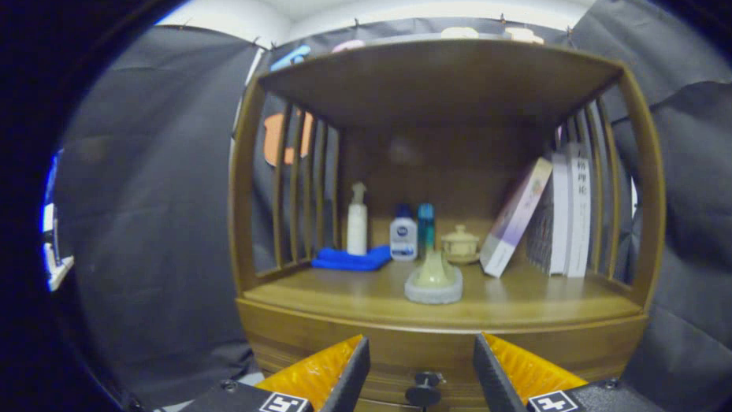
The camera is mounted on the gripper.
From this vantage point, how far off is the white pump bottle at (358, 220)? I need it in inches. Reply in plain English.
Relative to the camera, the white pump bottle at (358, 220) sits at a depth of 22.6 inches.
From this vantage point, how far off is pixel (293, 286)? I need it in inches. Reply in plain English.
Relative to the camera, pixel (293, 286) sits at a depth of 14.1 inches.
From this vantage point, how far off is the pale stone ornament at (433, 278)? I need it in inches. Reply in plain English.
Relative to the camera, the pale stone ornament at (433, 278) sits at a depth of 11.0 inches.
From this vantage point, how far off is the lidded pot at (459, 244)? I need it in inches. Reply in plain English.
Relative to the camera, the lidded pot at (459, 244) sits at a depth of 18.2 inches.
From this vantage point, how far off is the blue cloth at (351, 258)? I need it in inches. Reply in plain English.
Relative to the camera, the blue cloth at (351, 258) sits at a depth of 18.7 inches.
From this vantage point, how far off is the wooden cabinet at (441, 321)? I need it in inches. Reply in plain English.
Relative to the camera, the wooden cabinet at (441, 321) sits at a depth of 8.6 inches.
